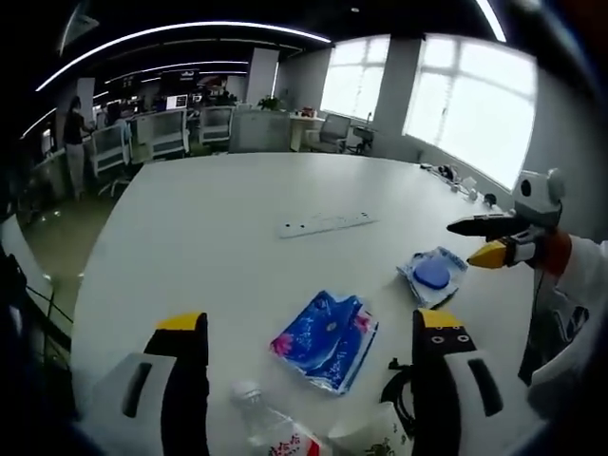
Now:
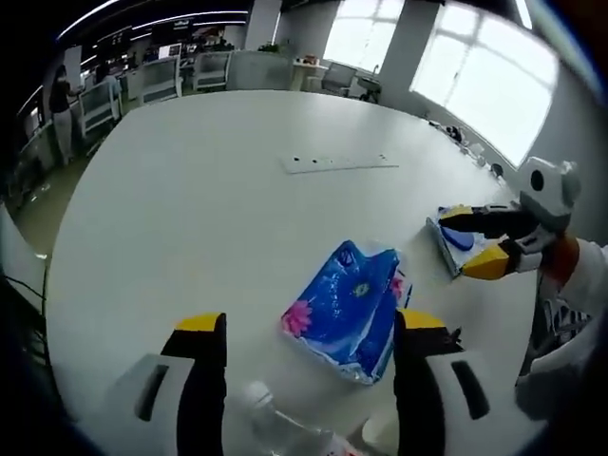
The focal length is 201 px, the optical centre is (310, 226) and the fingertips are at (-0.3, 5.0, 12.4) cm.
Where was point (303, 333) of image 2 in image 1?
[285, 355]
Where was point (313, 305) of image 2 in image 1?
[294, 336]
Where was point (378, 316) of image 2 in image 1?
[343, 346]
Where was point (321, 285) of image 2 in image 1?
[300, 323]
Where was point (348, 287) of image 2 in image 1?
[321, 325]
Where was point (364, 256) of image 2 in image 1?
[335, 302]
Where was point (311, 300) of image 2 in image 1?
[292, 333]
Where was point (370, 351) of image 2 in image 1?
[336, 371]
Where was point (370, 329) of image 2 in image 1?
[335, 353]
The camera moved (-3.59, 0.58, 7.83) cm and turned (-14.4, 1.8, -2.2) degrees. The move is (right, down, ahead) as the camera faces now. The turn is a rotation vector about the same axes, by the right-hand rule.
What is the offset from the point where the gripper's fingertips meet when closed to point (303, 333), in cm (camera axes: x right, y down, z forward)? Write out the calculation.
Match in image 1: (285, 355)
Lens distortion: too large to triangulate
Estimated depth ≈ 15.4 cm
Right of the camera ≈ -0.5 cm
Down from the camera ≈ 9.2 cm
Offset = (right, down, depth) - fingertips = (-0.5, 9.2, 15.4) - (-0.3, 5.0, 12.4) = (-0.2, 4.2, 3.0) cm
If I closed now, would that point be between the fingertips? no
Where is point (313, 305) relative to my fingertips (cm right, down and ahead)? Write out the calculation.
Match in image 1: (294, 336)
Lens distortion: too large to triangulate
Estimated depth ≈ 17.6 cm
Right of the camera ≈ 0.3 cm
Down from the camera ≈ 7.4 cm
Offset = (right, down, depth) - fingertips = (0.3, 7.4, 17.6) - (-0.3, 5.0, 12.4) = (0.6, 2.4, 5.2) cm
If I closed now, would that point be between the fingertips? no
